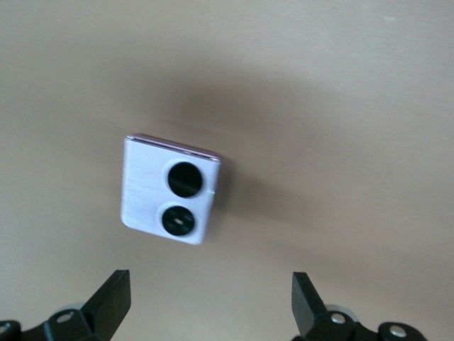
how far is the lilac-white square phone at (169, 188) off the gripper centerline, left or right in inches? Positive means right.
-1.5
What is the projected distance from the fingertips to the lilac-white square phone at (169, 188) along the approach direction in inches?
2.4
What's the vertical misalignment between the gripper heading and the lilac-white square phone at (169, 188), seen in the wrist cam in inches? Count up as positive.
1.8
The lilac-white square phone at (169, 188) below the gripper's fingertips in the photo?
no
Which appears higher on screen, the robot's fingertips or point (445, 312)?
the robot's fingertips
